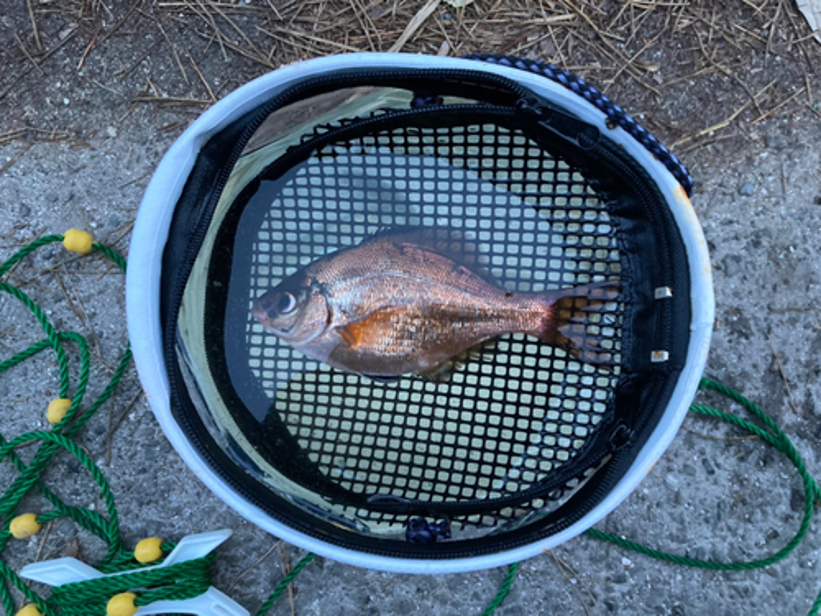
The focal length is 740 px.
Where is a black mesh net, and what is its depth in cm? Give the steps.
Location: (480, 393)
Edge pixels: (404, 127), (457, 518)
Size in the image = sqrt((457 - 404)^2 + (518 - 127)^2) = 395 px
Real size ≈ 16.9 cm
Distance from the camera = focal length * real size / size in the image = 740 * 16.9 / 395 = 31.7 cm
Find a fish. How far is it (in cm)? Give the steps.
Location: (416, 306)
Edge pixels: (252, 306), (613, 299)
Size in the image = sqrt((613 - 252)^2 + (306 - 299)^2) = 361 px
Real size ≈ 15.0 cm
Distance from the camera = focal length * real size / size in the image = 740 * 15.0 / 361 = 30.7 cm
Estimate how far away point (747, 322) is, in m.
0.331
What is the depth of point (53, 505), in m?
0.327
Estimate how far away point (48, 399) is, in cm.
33.3
